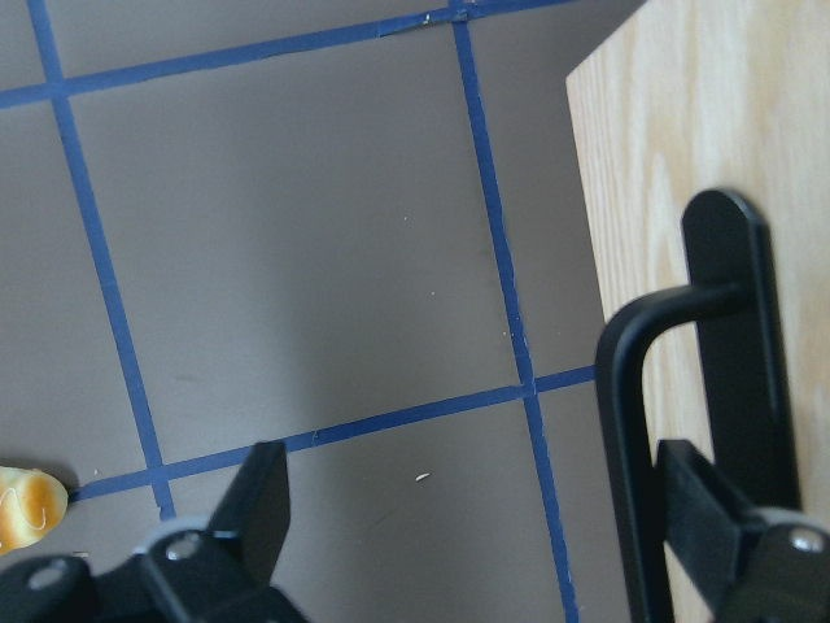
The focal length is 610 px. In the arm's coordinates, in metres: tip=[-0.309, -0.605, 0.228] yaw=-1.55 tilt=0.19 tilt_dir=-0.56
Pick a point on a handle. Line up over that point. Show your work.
Handle: at (623, 441)
Where the gripper would land: (416, 353)
Gap right in the image ~ 0.033 m
Gap up in the image ~ 0.008 m (measured in the arm's xy plane; from this camera angle, the point appears below the landing spot)
Image right, in the arm's axes = (cos(yaw), sin(yaw)) = (cos(-1.55), sin(-1.55)) = (0.021, -1.000)
Image up, in the arm's axes = (-sin(yaw), cos(yaw)) = (1.000, 0.021)
Move = gap right * image right + gap up * image up = 0.033 * (0.021, -1.000) + 0.008 * (1.000, 0.021) = (0.009, -0.033) m
New position = tip + move = (-0.309, -0.605) + (0.009, -0.033) = (-0.300, -0.638) m
Length of the move = sqrt(0.009**2 + (-0.033)**2) = 0.034 m
Lined up already (within 0.02 m)? 0.034 >= 0.02, so no
